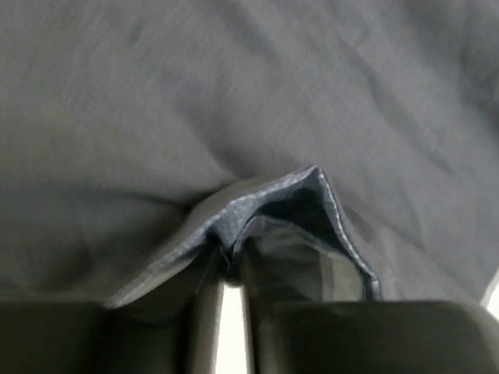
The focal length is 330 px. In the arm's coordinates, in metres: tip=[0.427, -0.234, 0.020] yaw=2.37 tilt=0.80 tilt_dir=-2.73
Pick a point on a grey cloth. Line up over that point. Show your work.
Grey cloth: pixel (290, 200)
Going straight down, the gripper lands at: (228, 245)
Error right in the picture ≈ 0.026 m
Error up in the picture ≈ 0.020 m
Picture right, in the arm's axes = (cos(yaw), sin(yaw)) = (cos(2.37), sin(2.37)) = (-0.717, 0.697)
Picture up, in the arm's axes = (-sin(yaw), cos(yaw)) = (-0.697, -0.717)
Move = error right * picture right + error up * picture up = 0.026 * (-0.717, 0.697) + 0.020 * (-0.697, -0.717) = (-0.033, 0.004) m
Goal = tip + move = (0.427, -0.234) + (-0.033, 0.004) = (0.394, -0.230) m
Length of the move = sqrt((-0.033)^2 + 0.004^2) = 0.033 m
Lined up already (within 0.02 m)? 0.033 >= 0.02, so no
